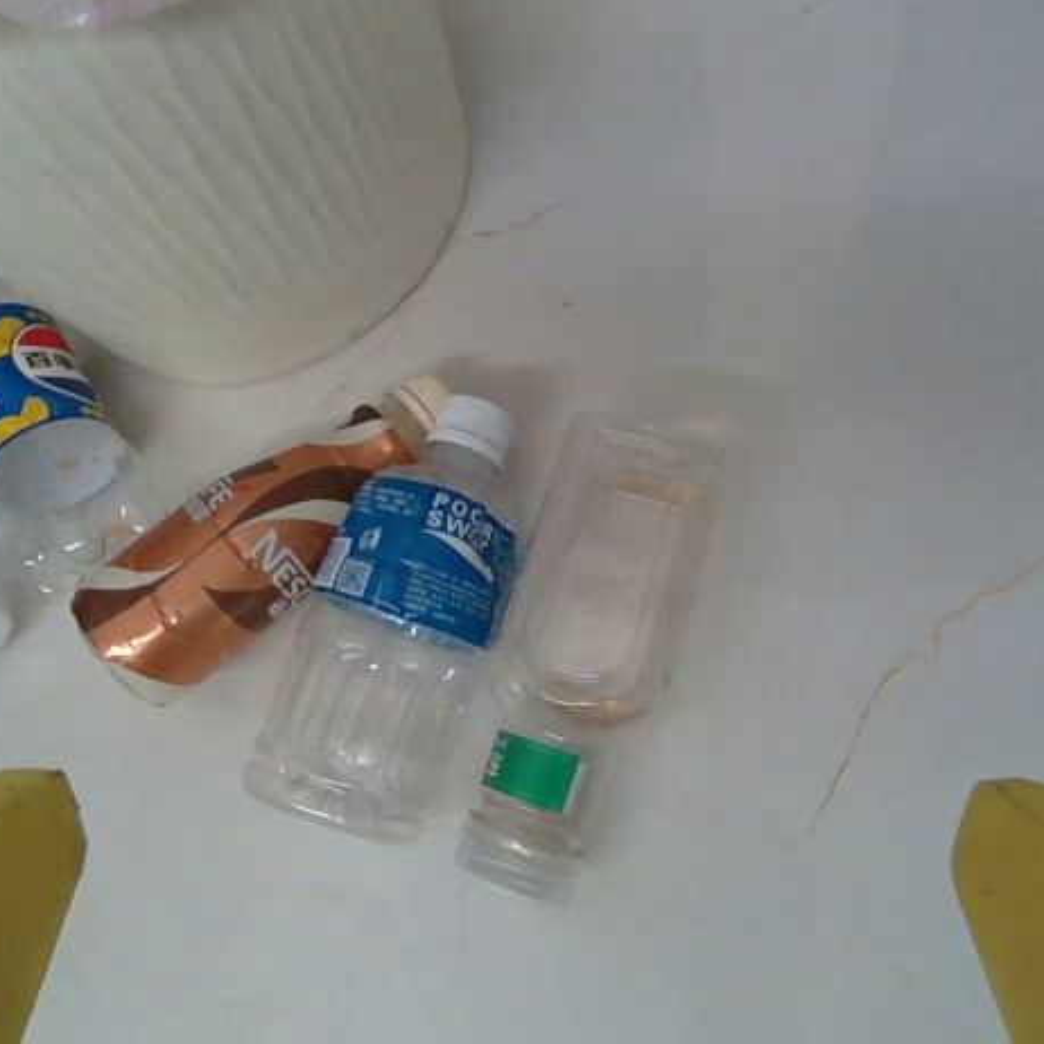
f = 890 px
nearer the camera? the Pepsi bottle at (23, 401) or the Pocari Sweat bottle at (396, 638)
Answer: the Pocari Sweat bottle
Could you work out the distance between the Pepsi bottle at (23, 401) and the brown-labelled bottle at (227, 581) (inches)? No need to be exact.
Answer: 5 in
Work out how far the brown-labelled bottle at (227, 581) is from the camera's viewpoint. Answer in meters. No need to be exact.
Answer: 0.32 m
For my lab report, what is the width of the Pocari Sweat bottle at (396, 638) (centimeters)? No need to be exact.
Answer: 6 cm
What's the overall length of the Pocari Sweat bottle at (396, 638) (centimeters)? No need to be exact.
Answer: 16 cm
